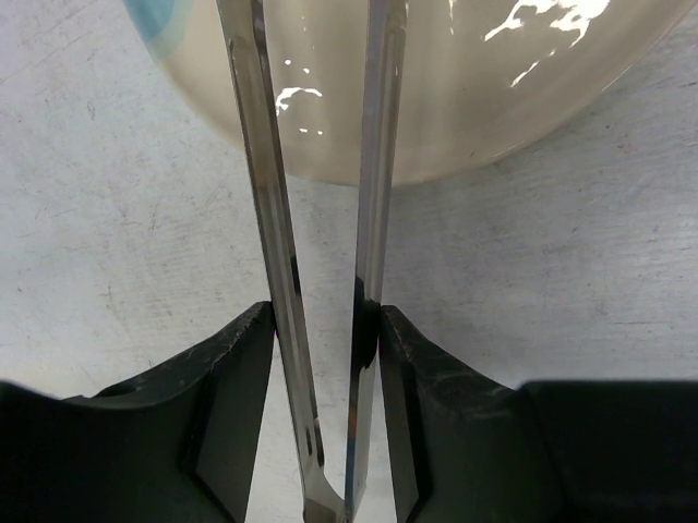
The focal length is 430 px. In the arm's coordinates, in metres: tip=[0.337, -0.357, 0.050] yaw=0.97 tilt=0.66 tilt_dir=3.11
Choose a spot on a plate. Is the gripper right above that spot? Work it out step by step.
Plate: pixel (500, 70)
Going straight down, the gripper lands at: (362, 277)
Gap right in the image: about 0.047 m
Gap up in the image: about 0.078 m
Image right, in the arm's axes = (cos(yaw), sin(yaw)) = (cos(0.97), sin(0.97)) = (0.565, 0.825)
Image up, in the arm's axes = (-sin(yaw), cos(yaw)) = (-0.825, 0.565)
Move = gap right * image right + gap up * image up = 0.047 * (0.565, 0.825) + 0.078 * (-0.825, 0.565) = (-0.038, 0.083) m
Goal = tip + move = (0.337, -0.357) + (-0.038, 0.083) = (0.299, -0.274) m
Distance to move = sqrt((-0.038)^2 + 0.083^2) = 0.091 m
Lined up (within 0.02 m)? 0.091 >= 0.02, so no
